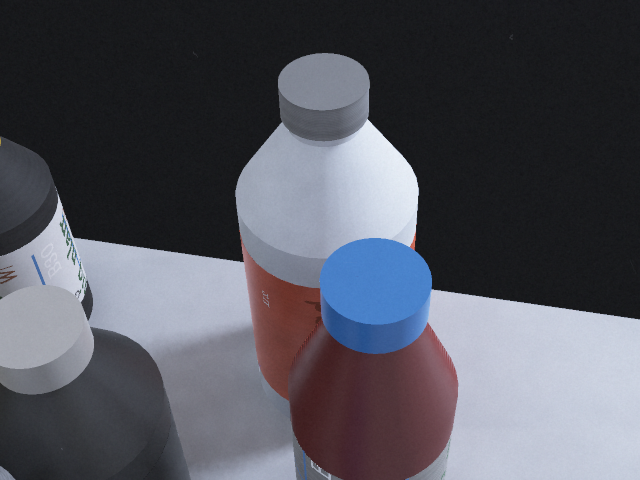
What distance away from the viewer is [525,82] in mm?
769

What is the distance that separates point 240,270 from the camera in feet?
1.501

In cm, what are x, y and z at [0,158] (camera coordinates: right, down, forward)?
(-12.9, -3.3, 36.4)

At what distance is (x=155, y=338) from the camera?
0.430 m

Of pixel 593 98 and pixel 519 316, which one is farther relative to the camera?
pixel 593 98

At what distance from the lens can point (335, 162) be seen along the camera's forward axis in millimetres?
301

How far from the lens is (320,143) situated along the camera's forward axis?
0.298 metres

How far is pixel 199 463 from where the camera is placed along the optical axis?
38.6 centimetres

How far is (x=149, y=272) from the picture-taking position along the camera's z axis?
458mm

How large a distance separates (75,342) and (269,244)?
0.083 metres

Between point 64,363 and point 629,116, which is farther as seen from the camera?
point 629,116

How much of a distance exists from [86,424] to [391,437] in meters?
0.091

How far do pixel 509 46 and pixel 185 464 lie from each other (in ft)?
1.713

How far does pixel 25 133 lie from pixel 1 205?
0.619 m

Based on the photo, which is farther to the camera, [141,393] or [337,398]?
[141,393]

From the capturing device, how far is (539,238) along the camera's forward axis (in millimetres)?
903

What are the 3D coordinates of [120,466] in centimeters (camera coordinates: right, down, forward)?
(-6.1, 6.9, 27.6)
